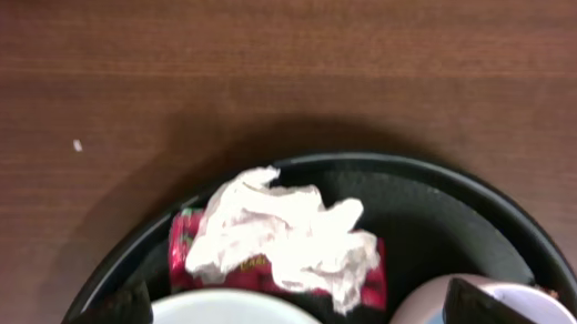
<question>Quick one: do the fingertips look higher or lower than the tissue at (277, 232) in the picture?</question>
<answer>lower</answer>
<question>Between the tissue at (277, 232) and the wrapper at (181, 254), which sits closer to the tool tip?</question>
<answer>the tissue</answer>
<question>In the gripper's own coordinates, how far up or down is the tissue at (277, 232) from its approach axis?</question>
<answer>0.050 m down</answer>
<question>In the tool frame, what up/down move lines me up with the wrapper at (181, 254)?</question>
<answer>0.063 m down</answer>
